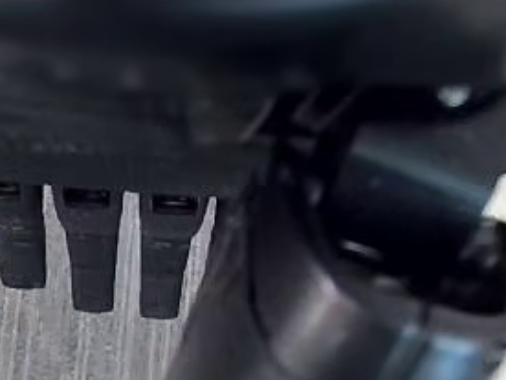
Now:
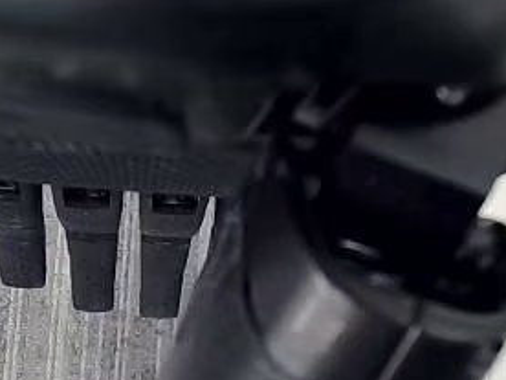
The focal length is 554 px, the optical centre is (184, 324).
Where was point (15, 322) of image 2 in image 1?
hidden
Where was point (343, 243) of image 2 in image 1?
on the gripper
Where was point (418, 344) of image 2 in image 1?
on the gripper
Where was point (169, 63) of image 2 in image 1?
on the gripper
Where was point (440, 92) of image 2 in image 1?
on the gripper
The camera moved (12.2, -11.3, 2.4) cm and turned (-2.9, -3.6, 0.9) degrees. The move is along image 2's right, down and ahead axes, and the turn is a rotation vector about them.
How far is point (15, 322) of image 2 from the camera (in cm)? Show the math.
In image 1: hidden, so can't triangulate
Depth by eye ≈ 62.6 cm
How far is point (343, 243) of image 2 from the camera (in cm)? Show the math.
In image 1: it moves with the camera, so can't triangulate
Depth by eye ≈ 5.4 cm
